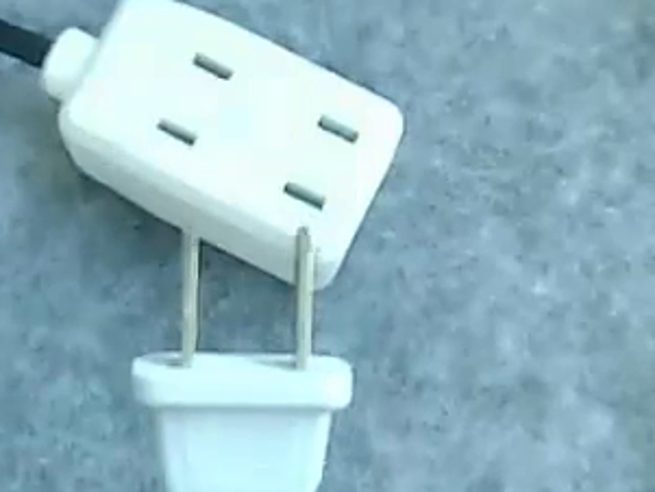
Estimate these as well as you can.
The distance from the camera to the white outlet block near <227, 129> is 15 cm.
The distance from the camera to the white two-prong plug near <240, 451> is 11 cm.
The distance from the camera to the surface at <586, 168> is 18 cm.
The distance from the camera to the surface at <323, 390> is 11 cm.
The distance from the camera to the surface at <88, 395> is 16 cm.
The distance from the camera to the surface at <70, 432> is 16 cm.
